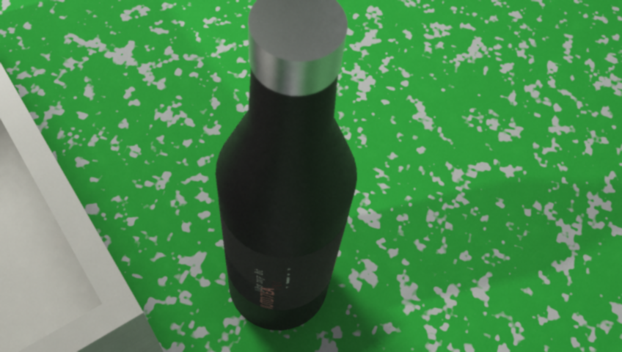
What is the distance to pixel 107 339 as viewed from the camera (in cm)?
26.6

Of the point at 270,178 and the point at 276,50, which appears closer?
the point at 276,50

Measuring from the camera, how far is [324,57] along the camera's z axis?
0.639ft

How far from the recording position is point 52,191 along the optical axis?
11.39 inches

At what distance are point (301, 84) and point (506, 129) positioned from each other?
29.9 cm

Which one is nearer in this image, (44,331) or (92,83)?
(44,331)

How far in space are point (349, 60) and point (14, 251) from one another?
25.9 centimetres

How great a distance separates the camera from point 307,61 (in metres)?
0.193

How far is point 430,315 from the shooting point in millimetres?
399

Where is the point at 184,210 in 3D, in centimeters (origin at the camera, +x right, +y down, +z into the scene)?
(-8.0, 2.2, 42.1)

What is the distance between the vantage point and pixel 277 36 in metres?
0.197

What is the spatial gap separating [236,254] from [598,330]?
0.772ft

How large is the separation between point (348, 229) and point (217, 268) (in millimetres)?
86

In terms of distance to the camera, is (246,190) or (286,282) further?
(286,282)

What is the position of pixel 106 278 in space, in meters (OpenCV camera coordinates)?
(-0.084, 0.042, 0.272)

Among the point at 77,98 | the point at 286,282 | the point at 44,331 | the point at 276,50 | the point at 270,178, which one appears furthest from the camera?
the point at 77,98

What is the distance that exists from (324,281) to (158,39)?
239 millimetres

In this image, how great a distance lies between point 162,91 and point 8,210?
5.01 inches

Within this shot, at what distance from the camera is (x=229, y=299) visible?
0.395m

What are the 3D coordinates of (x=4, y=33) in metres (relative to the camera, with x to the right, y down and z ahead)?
(-0.220, -0.102, 0.477)

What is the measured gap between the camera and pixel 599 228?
43.5cm

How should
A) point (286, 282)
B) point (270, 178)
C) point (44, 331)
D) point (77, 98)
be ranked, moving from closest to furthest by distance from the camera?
point (270, 178), point (286, 282), point (44, 331), point (77, 98)

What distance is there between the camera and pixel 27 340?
14.67 inches
